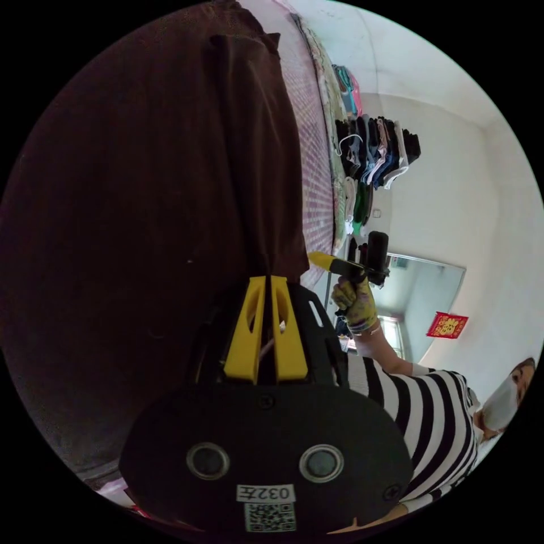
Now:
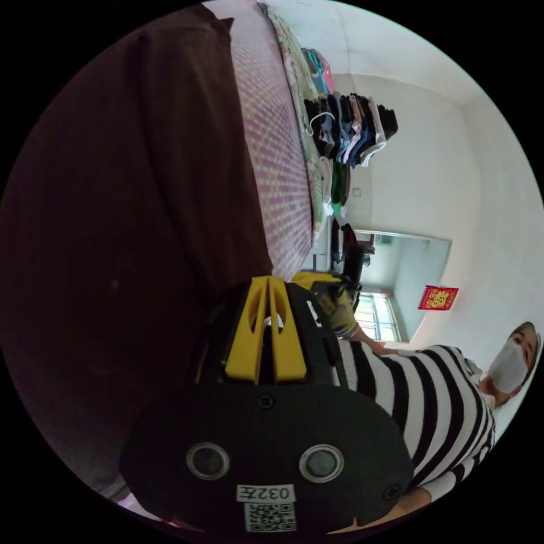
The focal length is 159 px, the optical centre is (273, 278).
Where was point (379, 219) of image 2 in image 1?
[396, 242]
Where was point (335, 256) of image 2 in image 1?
hidden
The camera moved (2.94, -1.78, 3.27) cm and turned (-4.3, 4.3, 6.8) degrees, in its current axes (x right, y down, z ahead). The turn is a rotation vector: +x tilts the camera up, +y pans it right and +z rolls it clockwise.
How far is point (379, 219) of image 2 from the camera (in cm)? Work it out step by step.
Match in image 1: (396, 242)
Lens distortion: too large to triangulate
Depth ≈ 177.0 cm
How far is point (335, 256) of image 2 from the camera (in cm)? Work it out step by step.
Match in image 1: hidden, so can't triangulate
Depth ≈ 181.5 cm
